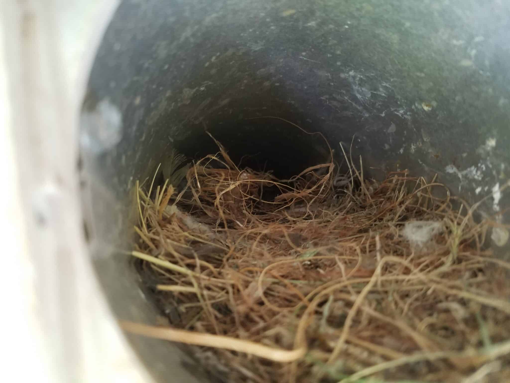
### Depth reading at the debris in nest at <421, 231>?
17.6 cm.

